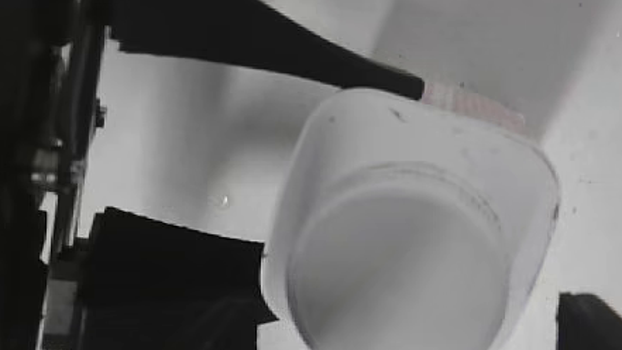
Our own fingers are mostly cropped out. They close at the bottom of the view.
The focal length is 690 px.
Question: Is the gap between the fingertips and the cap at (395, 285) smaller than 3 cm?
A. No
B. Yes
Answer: B.

